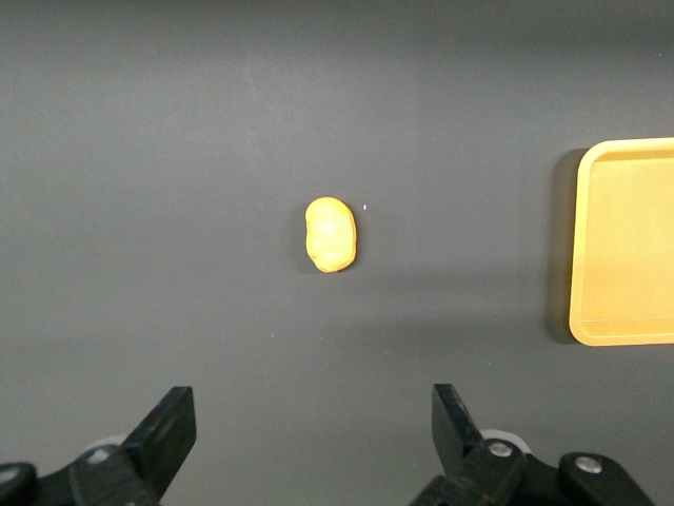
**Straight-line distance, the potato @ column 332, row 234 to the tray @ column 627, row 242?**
roughly 391 mm

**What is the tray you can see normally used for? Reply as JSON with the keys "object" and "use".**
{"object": "tray", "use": "holding or carrying items"}

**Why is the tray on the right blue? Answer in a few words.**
It isn't blue; it's yellow.

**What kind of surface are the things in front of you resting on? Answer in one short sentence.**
They are resting on a plain, dark grey surface.

